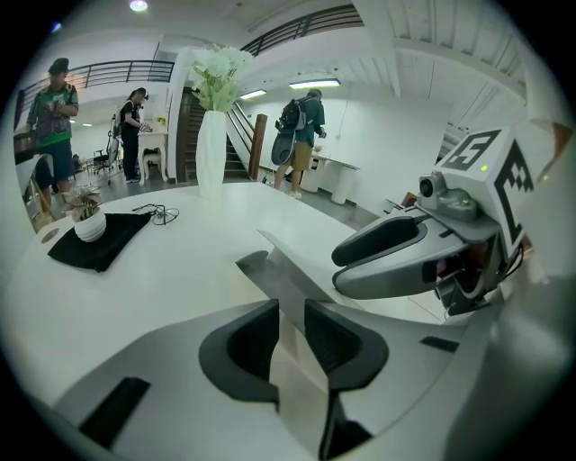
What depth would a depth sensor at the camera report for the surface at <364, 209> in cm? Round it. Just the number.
255
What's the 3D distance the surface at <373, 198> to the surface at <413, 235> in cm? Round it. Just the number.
279
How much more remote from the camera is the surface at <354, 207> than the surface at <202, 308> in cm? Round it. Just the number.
251
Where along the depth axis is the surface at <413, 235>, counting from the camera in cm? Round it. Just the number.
11
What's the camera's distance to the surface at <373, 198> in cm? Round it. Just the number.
238
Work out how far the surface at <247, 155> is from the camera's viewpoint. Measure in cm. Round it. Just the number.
268
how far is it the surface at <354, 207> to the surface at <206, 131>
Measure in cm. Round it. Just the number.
284
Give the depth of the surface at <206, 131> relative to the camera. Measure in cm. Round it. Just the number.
23
